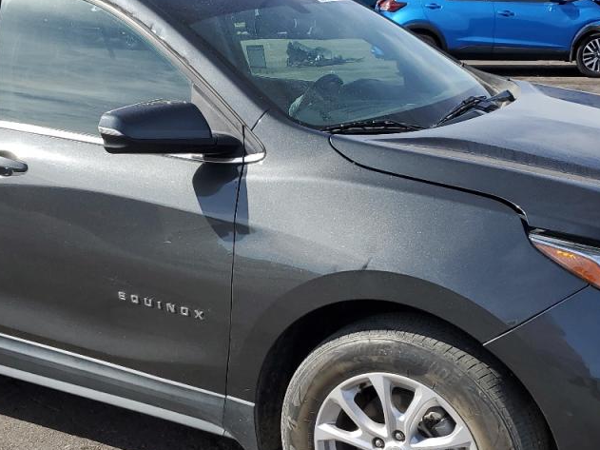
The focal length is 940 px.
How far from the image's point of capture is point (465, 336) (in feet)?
8.56

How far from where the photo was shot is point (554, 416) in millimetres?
2497

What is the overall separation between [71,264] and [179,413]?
628mm

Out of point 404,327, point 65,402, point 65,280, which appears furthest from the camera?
point 65,402

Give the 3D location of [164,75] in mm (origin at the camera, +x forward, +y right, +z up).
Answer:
(3134, -453, 494)

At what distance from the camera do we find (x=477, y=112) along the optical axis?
11.3 ft

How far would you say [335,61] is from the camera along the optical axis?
3484mm

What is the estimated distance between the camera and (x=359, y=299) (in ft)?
8.81

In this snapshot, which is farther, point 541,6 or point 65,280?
point 541,6

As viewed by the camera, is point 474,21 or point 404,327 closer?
point 404,327

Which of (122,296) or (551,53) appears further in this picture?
(551,53)

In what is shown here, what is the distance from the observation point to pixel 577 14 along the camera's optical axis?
50.2 feet

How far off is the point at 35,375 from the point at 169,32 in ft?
4.42

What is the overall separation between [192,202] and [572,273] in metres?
1.16

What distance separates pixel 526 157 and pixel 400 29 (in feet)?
5.09

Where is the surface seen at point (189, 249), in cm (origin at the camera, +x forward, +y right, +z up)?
(294, -35, -8)

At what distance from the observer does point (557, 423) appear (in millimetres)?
2499

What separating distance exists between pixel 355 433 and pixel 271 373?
34cm

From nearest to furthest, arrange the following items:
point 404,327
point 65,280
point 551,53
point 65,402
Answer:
point 404,327, point 65,280, point 65,402, point 551,53

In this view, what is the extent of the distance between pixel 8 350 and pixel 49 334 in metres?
0.26

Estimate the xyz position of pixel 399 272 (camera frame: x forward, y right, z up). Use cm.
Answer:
(259, 27, -13)

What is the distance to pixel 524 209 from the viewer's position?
2.58 meters

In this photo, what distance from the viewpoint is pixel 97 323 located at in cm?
319
